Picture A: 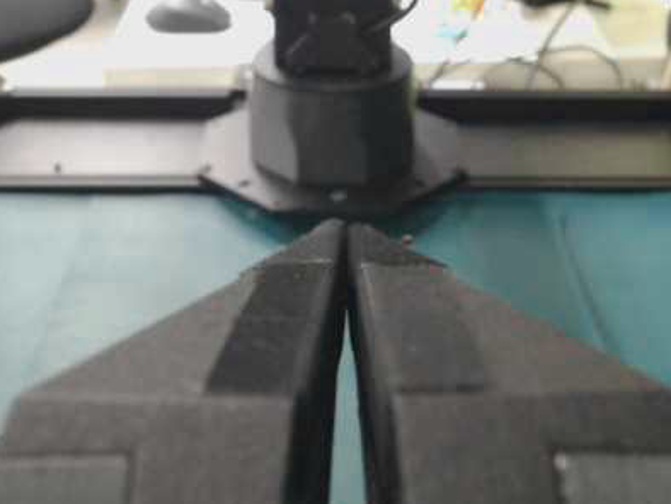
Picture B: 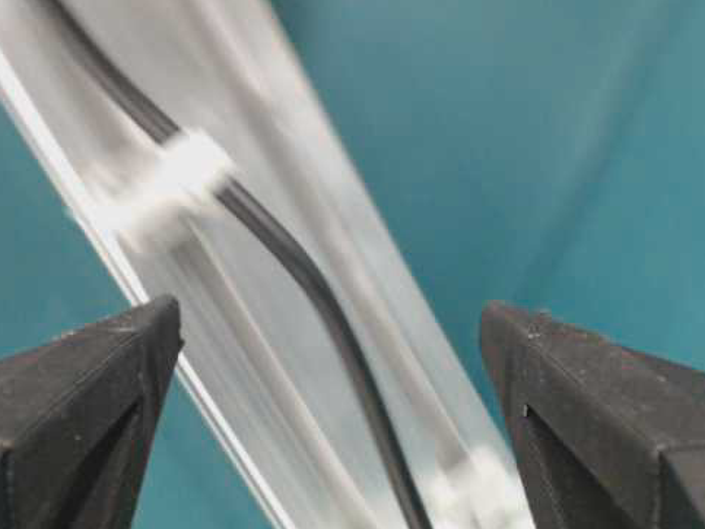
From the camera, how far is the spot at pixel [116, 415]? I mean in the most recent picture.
The z-distance from the camera to the spot at pixel [116, 415] is 3.9 in.
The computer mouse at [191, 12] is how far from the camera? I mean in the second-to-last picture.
The computer mouse at [191, 12] lies at roughly 55.0 in from the camera.
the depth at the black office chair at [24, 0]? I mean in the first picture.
Judging by eye, the black office chair at [24, 0] is 75.8 in from the camera.
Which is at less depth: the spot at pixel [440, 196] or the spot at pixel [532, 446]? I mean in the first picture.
Out of the spot at pixel [440, 196] and the spot at pixel [532, 446], closest to the camera is the spot at pixel [532, 446].
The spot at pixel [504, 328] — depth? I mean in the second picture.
In camera coordinates, the spot at pixel [504, 328] has a depth of 4.8 in.
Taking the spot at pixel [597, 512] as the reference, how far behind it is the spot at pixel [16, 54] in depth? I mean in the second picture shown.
From the camera, the spot at pixel [16, 54] is more distant than the spot at pixel [597, 512] by 4.4 in.
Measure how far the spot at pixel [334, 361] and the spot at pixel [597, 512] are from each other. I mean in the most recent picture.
The spot at pixel [597, 512] lies at a distance from the spot at pixel [334, 361] of about 5.6 in.
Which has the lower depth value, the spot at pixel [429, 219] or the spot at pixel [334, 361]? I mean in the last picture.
Between the spot at pixel [429, 219] and the spot at pixel [334, 361], the one that comes first in depth is the spot at pixel [334, 361].
